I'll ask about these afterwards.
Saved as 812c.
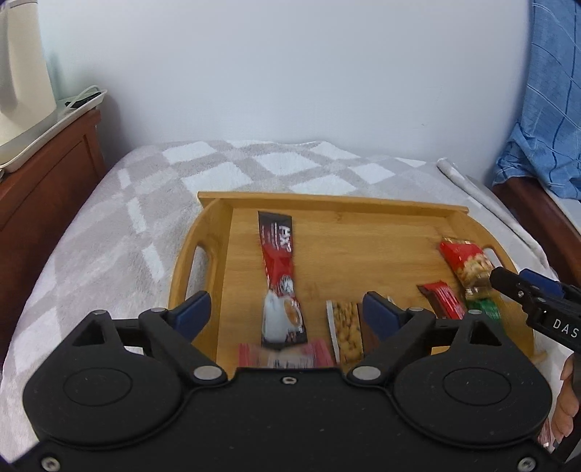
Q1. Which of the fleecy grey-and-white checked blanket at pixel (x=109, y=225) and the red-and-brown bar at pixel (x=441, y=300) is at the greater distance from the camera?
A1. fleecy grey-and-white checked blanket

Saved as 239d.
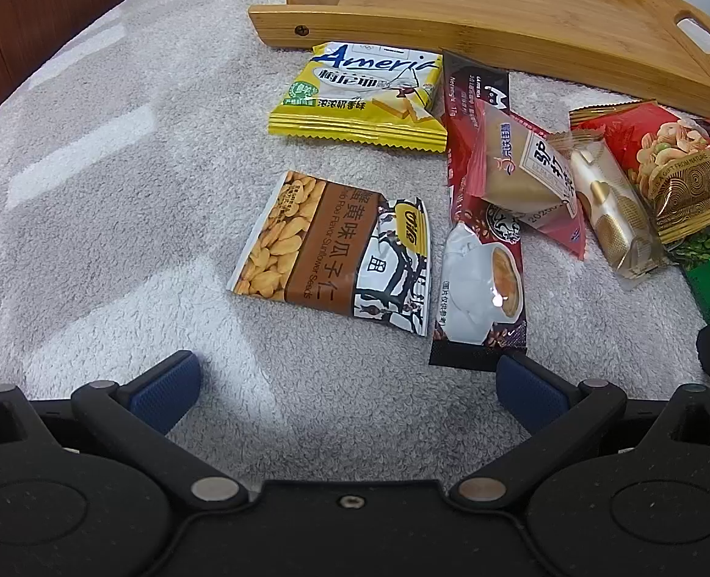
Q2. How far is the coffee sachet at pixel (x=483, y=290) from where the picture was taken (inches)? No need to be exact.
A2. 6

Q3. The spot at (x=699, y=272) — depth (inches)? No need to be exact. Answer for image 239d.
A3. 6

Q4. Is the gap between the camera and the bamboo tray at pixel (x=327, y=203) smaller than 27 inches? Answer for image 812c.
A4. yes

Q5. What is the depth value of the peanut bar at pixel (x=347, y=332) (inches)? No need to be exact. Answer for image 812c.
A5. 8

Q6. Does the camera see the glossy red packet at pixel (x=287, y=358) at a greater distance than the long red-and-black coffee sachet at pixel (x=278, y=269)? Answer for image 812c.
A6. no

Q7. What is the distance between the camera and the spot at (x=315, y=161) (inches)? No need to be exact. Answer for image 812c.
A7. 18

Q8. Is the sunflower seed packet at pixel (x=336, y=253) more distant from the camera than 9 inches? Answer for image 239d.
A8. no

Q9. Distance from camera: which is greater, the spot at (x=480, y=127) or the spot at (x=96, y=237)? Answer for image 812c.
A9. spot at (x=480, y=127)

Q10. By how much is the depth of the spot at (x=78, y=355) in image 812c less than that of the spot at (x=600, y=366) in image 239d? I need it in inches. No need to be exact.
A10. 4

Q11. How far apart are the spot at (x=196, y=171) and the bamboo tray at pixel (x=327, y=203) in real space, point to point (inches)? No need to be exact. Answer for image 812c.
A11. 8

